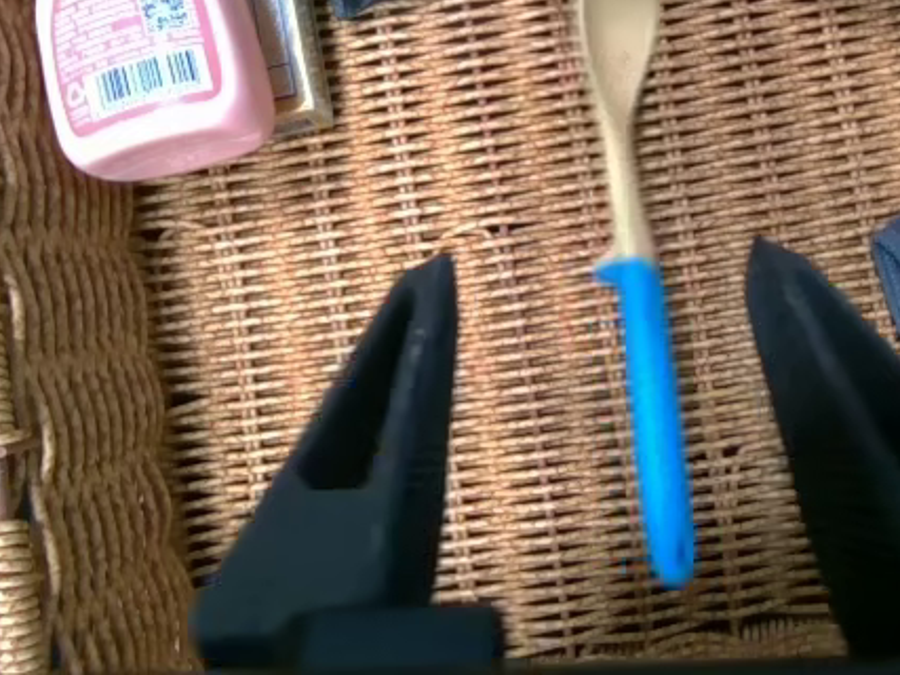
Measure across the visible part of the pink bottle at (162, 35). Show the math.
Actual span ≈ 5.1 cm
Edges: (42, 53), (251, 22)
Span in pixels = sqrt((251 - 42)^2 + (53 - 22)^2) = 211 px
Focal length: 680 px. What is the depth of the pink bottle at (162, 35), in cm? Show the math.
Depth = focal length * actual span / span in pixels = 680 * 5.1 / 211 = 16.4 cm
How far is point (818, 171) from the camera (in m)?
0.214
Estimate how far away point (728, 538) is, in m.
0.211
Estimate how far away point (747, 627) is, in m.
0.209
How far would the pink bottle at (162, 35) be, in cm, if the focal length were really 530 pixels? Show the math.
Depth = focal length * actual span / span in pixels = 530 * 5.1 / 211 = 12.8 cm
